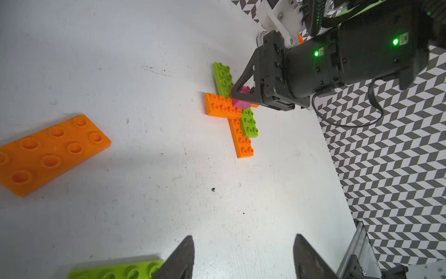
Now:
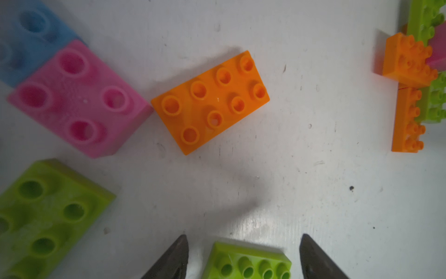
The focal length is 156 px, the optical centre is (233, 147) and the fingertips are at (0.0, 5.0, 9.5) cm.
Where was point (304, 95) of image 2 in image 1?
[150, 135]
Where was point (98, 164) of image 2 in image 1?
out of view
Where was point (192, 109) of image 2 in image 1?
[24, 158]
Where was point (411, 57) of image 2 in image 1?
[219, 103]
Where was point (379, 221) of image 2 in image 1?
[247, 207]
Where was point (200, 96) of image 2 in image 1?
[31, 148]
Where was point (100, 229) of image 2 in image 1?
out of view
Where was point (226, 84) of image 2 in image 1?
[60, 136]
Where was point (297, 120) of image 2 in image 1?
[148, 152]
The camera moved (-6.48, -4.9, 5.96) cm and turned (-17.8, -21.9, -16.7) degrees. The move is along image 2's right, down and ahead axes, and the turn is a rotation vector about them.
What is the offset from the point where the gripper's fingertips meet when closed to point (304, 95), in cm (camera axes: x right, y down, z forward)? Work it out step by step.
Match in image 1: (150, 135)
Lens distortion: small
Without the rotation = (150, 135) rotated by (17.8, 21.9, 16.7) degrees = (225, 73)
Parallax in x = 225 - 304 = -79 px
Pixels from centre = 225 - 233 = -8 px
Depth = (focal length * move right - pixels from centre * move ahead) / parallax = (156 * (-6.48) - (-8) * 5.96) / (-79) = (-1010.88 - (-47.68)) / (-79) = -963.2 / (-79) = 12.2 cm
Right of the camera ~ 5.5 cm
Down from the camera ~ -3.8 cm
From the fingertips = (right, down, depth) - fingertips = (5.5, -3.8, 12.2) - (0.0, 5.0, 9.5) = (5.5, -8.8, 2.7) cm
Between the fingers? no
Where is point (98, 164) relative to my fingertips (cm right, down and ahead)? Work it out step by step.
Match in image 1: out of view, so can't triangulate
Estimated depth ~ 8.0 cm
Right of the camera = (x - centre x) * depth / focal length = (98 - 233) * 8.0 / 156 = -6.9 cm
Down from the camera = (y - centre y) * depth / focal length = (164 - 147) * 8.0 / 156 = 0.9 cm
From the fingertips = (right, down, depth) - fingertips = (-6.9, 0.9, 8.0) - (0.0, 5.0, 9.5) = (-6.9, -4.1, -1.5) cm
Between the fingers? no
